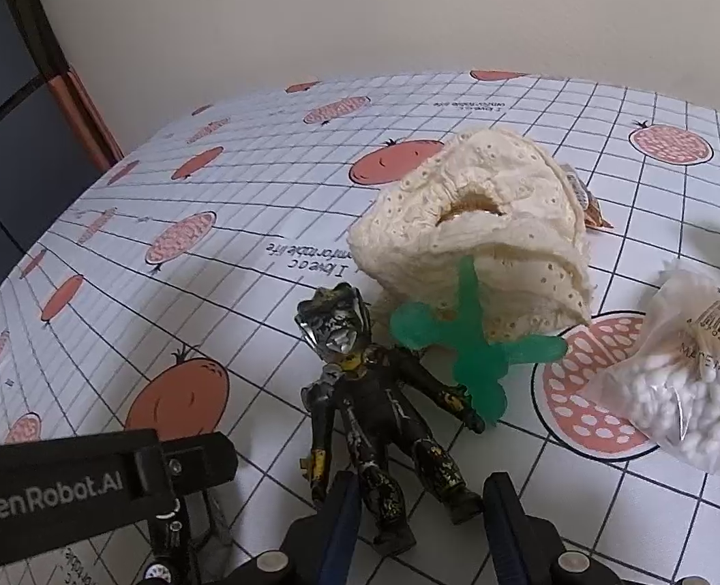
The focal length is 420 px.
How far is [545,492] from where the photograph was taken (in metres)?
0.110

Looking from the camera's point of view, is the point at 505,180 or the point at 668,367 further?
the point at 505,180

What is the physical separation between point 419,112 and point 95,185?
25.92 inches

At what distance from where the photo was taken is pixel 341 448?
0.144 meters

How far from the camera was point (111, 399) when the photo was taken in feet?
0.703

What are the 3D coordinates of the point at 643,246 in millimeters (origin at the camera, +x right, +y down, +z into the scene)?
(133, -28, 167)

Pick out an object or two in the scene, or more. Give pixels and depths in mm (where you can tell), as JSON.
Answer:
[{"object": "cream lace cloth", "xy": [478, 234]}, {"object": "green splat toy", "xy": [472, 350], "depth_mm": 128}]

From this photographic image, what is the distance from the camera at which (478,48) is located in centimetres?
44.2

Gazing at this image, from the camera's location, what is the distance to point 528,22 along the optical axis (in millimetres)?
381

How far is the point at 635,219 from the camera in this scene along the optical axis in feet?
0.594

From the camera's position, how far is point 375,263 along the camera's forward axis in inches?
5.90

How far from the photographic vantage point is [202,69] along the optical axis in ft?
2.583

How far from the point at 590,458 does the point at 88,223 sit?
0.630m

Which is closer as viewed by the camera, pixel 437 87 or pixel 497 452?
pixel 497 452

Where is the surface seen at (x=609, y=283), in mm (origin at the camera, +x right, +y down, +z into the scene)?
(106, -8, 158)

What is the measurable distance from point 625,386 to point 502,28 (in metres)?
0.467

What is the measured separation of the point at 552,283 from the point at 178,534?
0.145m

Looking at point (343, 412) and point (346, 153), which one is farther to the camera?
point (346, 153)
